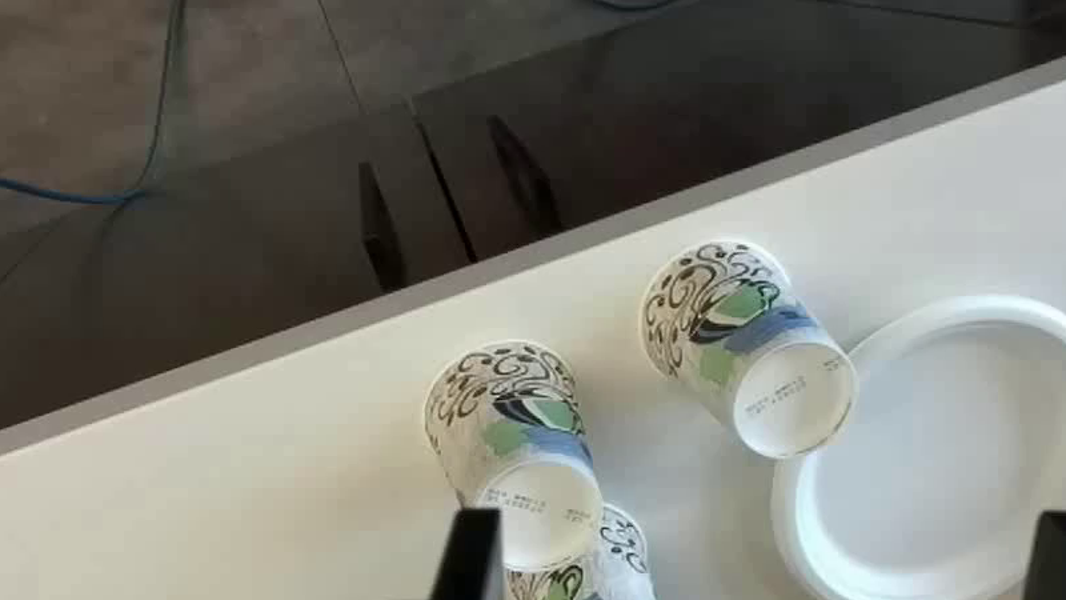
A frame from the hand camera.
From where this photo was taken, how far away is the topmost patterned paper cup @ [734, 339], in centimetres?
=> The topmost patterned paper cup @ [734, 339] sits about 45.0 centimetres away.
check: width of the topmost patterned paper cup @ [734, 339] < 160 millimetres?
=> yep
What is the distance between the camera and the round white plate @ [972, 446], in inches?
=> About 24.2 inches.
